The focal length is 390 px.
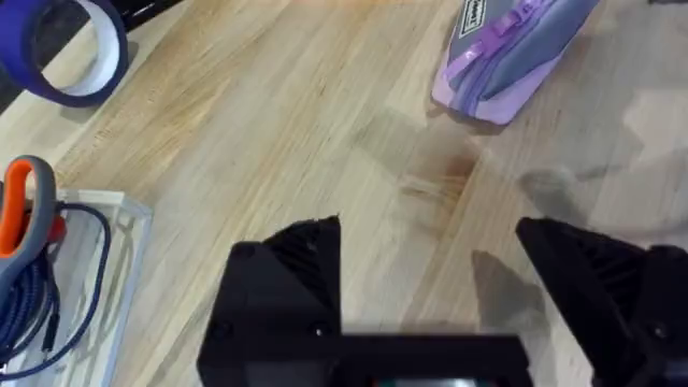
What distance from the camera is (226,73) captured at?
36.3 centimetres

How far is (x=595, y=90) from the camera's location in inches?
12.98

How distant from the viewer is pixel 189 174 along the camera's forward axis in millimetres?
329

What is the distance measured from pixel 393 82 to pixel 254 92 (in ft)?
0.412

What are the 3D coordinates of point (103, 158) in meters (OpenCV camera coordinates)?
(-0.206, -0.034, 0.340)

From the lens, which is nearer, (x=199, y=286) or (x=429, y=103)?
(x=199, y=286)

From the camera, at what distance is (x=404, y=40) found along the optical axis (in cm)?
36.2

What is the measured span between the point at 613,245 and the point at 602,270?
0.016 metres

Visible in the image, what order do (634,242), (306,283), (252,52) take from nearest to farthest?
(306,283) → (634,242) → (252,52)

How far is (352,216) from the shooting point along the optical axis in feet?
1.001

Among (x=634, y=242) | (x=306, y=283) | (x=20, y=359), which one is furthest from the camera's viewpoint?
(x=634, y=242)

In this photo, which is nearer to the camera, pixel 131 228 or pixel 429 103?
pixel 131 228

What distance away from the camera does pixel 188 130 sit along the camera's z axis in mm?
344

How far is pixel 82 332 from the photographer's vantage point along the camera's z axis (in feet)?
0.808

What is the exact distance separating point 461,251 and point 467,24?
0.172 meters

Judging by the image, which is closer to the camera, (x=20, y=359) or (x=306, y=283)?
(x=306, y=283)

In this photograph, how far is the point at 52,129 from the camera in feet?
1.162

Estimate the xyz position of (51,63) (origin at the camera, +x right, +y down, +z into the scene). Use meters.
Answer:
(-0.282, -0.130, 0.380)

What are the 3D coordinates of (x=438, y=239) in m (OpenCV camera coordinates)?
(0.073, 0.031, 0.294)

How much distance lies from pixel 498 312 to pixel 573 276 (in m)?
0.123

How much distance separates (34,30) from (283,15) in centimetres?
20.2

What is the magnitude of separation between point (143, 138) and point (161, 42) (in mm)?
106

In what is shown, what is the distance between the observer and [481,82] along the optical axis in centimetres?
28.6
